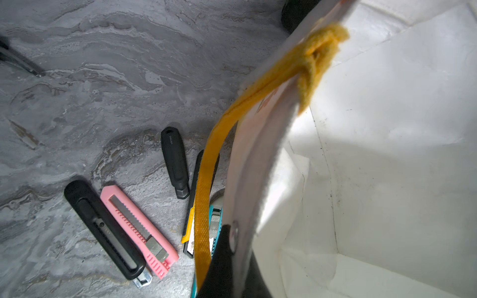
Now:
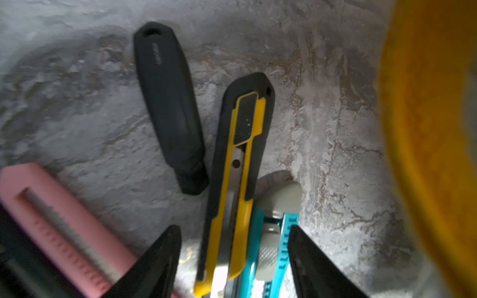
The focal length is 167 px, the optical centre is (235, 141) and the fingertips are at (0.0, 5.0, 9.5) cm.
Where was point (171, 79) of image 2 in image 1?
[176, 149]
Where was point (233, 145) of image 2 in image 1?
[200, 177]
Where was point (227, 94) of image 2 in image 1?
[199, 153]
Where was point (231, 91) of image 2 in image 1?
[201, 152]
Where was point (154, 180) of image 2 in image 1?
[165, 193]
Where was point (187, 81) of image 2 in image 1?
[182, 150]
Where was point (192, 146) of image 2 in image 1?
[183, 177]
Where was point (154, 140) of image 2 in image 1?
[166, 174]
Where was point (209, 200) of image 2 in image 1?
[189, 201]
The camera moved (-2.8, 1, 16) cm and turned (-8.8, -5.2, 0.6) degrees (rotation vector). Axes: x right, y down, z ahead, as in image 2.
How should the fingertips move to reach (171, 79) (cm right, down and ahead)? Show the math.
Match in image 1: (176, 149)
Lens distortion: small
Without the rotation = (176, 149) rotated by (8.8, 5.2, -0.6) degrees = (192, 124)
Parallax in y = 124 - 79 = 45 px
Pixels from centre = 124 - 141 = -17 px
Depth = (focal length * move down - pixels from centre * move ahead) / parallax = (167 * 1 - (-17) * 16) / 45 = (167 - (-272)) / 45 = 439 / 45 = 9.8 cm
Right of the camera ≈ -3.7 cm
Down from the camera ≈ -3.4 cm
From the fingertips = (right, down, depth) - fingertips = (-3.7, -3.4, 9.8) - (0.0, 5.0, 9.5) = (-3.7, -8.4, 0.3) cm
Is that point where the fingertips would close? no
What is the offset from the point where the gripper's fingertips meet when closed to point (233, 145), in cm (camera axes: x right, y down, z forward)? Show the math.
Match in image 1: (200, 177)
Lens distortion: small, but non-square pixels can throw off triangulation
Depth by eye ≈ 10.5 cm
Right of the camera = (x - centre x) * depth / focal length = (233 - 235) * 10.5 / 167 = -0.1 cm
Down from the camera = (y - centre y) * depth / focal length = (145 - 141) * 10.5 / 167 = 0.3 cm
From the fingertips = (right, down, depth) - fingertips = (-0.1, 0.3, 10.5) - (0.0, 5.0, 9.5) = (-0.1, -4.7, 1.0) cm
Is that point where the fingertips would close? no
